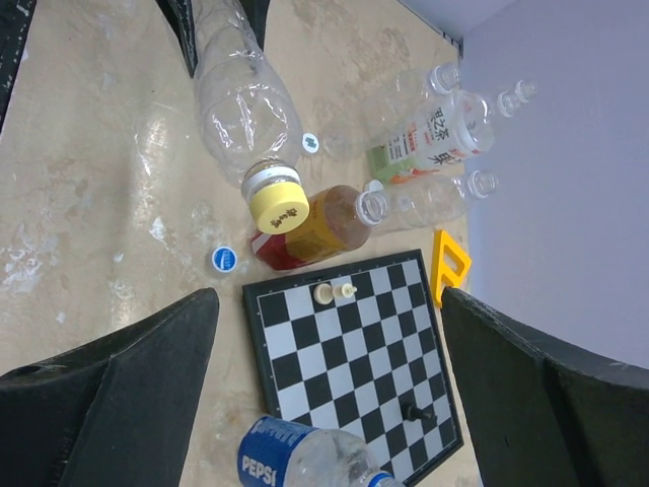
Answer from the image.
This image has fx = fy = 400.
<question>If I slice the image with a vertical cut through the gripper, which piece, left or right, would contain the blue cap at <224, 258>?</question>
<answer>left</answer>
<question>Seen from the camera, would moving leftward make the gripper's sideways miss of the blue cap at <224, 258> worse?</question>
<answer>no</answer>
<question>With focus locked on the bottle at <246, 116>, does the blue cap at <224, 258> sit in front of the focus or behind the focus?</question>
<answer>behind the focus</answer>
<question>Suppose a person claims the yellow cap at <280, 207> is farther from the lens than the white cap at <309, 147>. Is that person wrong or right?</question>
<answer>wrong</answer>
